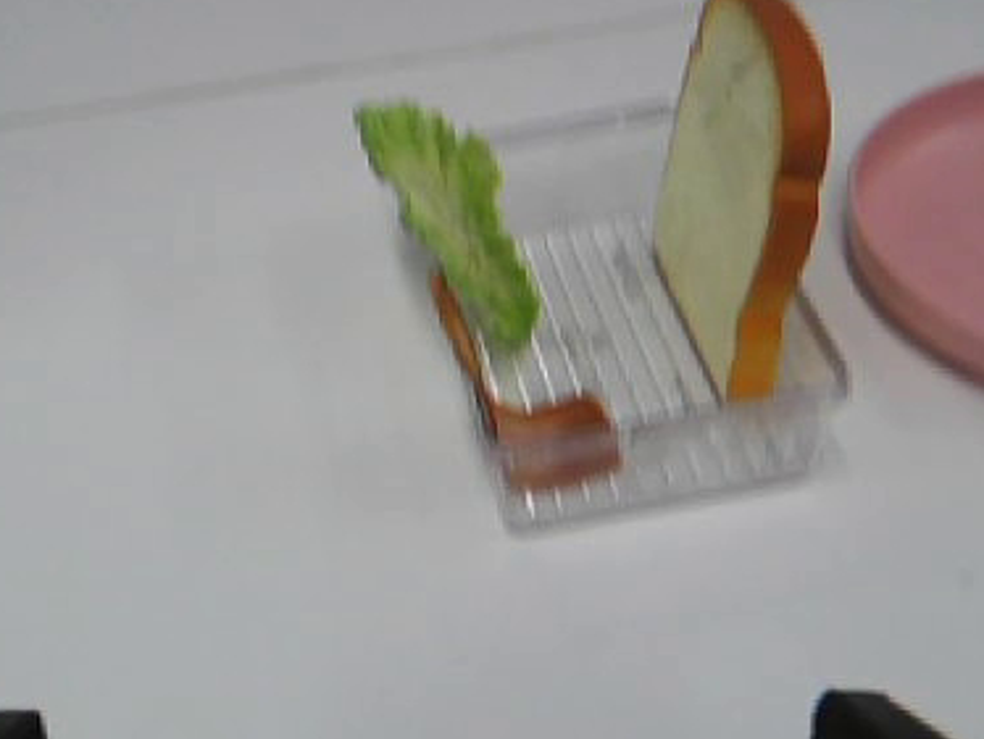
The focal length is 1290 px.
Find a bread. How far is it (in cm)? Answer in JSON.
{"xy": [751, 127], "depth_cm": 46.7}
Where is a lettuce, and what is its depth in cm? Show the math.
Location: (445, 177)
Endpoints: (397, 103), (533, 325)
Apparent size = sqrt((533 - 397)**2 + (325 - 103)**2) = 260 px
Actual size ~ 11.1 cm
Distance = focal length * actual size / apparent size = 1290 * 11.1 / 260 = 55.1 cm
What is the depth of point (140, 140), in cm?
68.8
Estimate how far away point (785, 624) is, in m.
0.450
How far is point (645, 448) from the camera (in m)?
0.470
